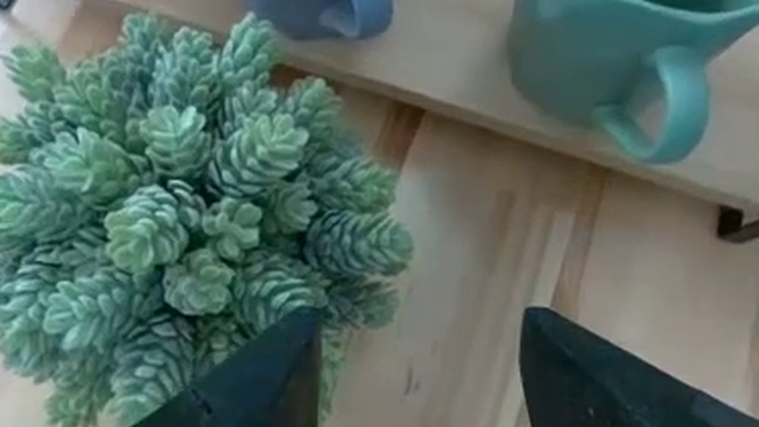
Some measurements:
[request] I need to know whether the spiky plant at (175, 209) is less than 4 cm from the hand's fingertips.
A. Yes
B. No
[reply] B
